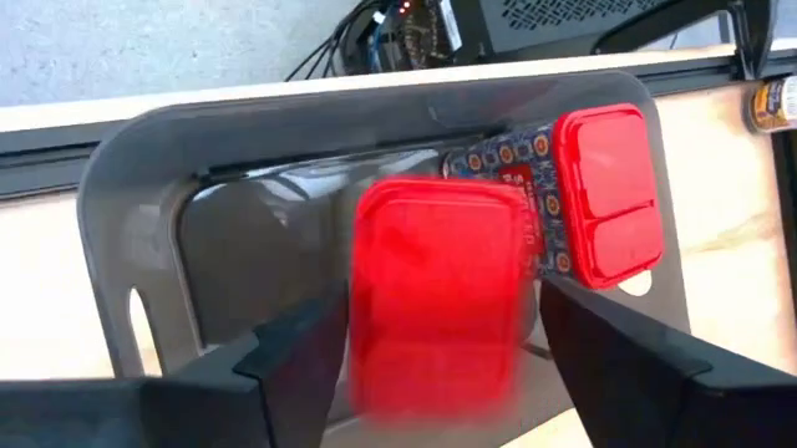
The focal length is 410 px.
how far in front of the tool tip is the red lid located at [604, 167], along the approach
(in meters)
Close to 0.043 meters.

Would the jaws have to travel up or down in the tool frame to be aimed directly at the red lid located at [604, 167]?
It's up in the gripper's frame.

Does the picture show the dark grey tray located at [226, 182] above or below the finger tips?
The dark grey tray located at [226, 182] appears above the finger tips in the picture.

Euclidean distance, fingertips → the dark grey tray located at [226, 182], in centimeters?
About 10.9 centimeters straight-line.

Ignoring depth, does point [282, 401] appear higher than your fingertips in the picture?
No.

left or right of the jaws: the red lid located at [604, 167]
Right for the red lid located at [604, 167].

